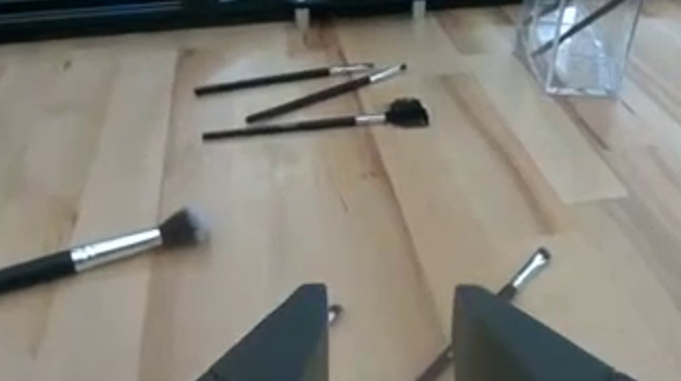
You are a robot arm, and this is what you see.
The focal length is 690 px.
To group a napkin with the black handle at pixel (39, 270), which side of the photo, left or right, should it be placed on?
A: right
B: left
B
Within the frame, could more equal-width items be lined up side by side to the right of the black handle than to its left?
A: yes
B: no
A
